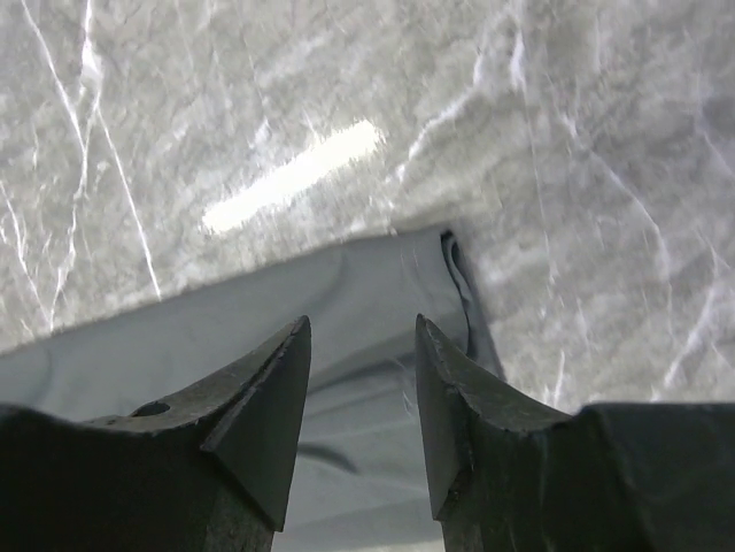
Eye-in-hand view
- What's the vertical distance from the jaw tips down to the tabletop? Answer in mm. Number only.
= 84
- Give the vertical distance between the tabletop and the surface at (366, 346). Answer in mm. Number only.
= 0
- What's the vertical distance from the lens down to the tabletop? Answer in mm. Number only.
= 210
